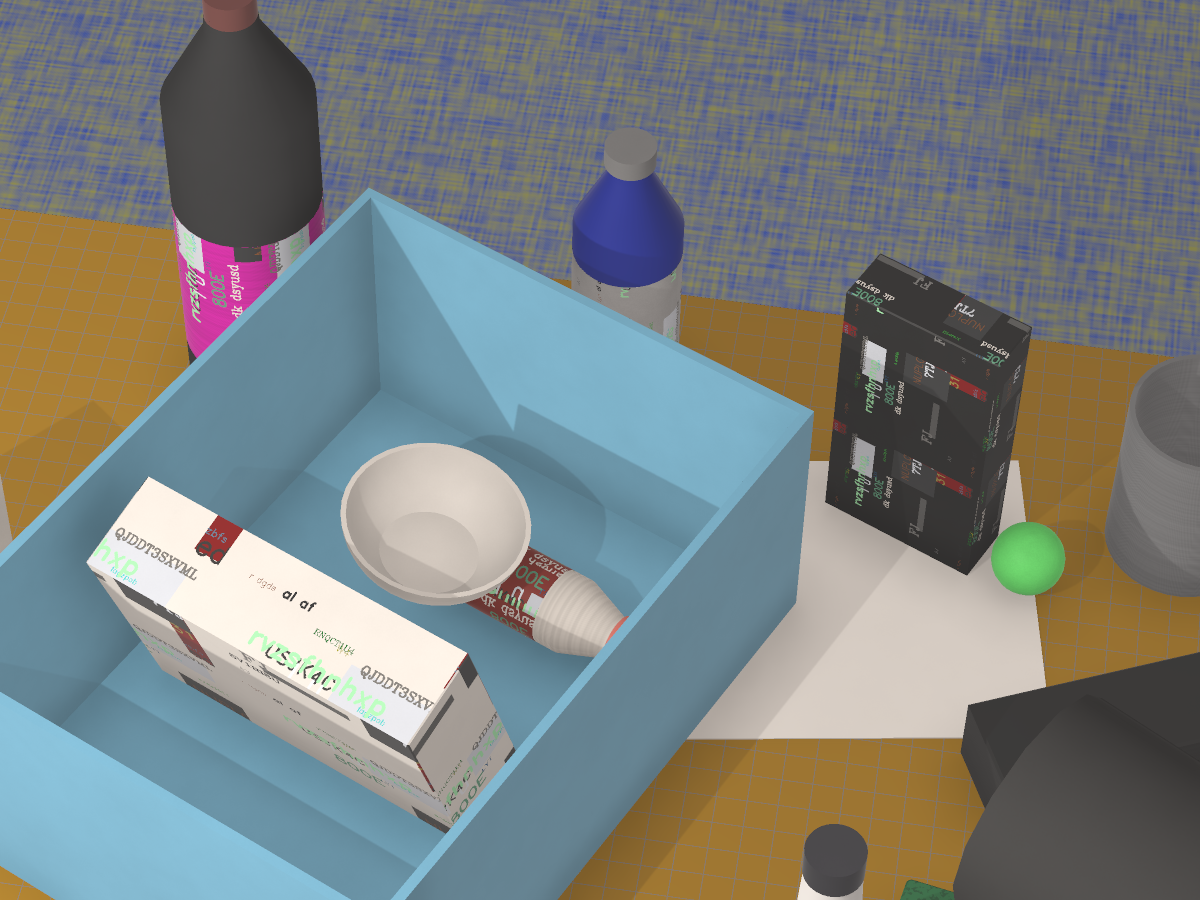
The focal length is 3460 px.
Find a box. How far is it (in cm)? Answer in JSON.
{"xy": [303, 655], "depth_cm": 179.3}
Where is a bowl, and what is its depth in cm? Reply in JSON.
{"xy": [435, 523], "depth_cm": 197.6}
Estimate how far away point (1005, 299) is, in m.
3.228
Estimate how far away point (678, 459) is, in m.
1.977
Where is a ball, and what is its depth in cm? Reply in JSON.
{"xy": [1028, 558], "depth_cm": 198.8}
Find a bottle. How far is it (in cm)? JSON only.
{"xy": [238, 165], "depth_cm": 192.8}
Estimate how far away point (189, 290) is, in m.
2.031
